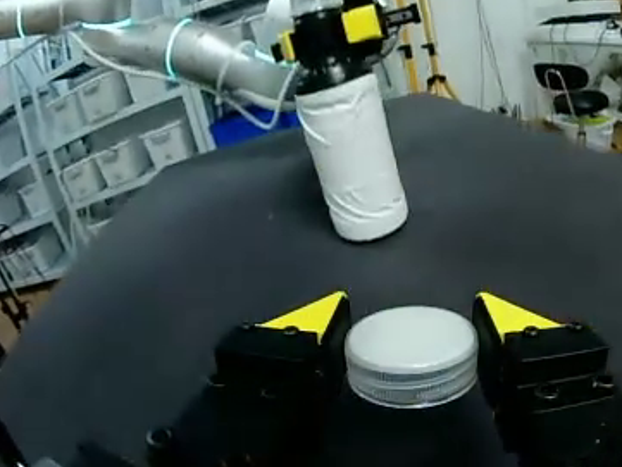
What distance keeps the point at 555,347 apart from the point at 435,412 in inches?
3.62

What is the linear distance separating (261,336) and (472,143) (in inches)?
16.48

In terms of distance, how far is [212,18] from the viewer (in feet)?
5.695

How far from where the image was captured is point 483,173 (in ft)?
1.111

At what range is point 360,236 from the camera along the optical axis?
0.279m

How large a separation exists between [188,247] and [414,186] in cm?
26.2

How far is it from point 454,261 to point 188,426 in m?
0.210

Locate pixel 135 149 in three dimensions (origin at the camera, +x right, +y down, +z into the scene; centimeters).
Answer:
(-101.2, -41.3, 183.4)

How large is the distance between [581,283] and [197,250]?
0.357 metres

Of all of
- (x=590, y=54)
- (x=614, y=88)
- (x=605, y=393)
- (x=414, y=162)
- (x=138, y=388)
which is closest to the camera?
(x=605, y=393)

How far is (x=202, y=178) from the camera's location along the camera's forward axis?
65.0 centimetres

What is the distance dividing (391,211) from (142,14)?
76.88 inches

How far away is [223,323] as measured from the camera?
0.846 feet

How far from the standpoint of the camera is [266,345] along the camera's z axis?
92mm

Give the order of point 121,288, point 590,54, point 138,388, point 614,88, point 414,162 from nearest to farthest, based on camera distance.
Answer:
point 138,388, point 121,288, point 414,162, point 590,54, point 614,88

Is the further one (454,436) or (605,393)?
(454,436)

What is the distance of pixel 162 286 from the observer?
34.0 cm

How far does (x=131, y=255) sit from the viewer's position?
0.433m

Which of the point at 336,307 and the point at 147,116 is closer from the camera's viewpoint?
the point at 336,307

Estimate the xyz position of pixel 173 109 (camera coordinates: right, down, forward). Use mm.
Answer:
(-790, -626, 1817)

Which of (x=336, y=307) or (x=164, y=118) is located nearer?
(x=336, y=307)

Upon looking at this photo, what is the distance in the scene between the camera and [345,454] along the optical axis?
141mm

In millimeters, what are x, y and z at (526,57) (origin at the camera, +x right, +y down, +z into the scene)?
(1366, -1151, 1863)
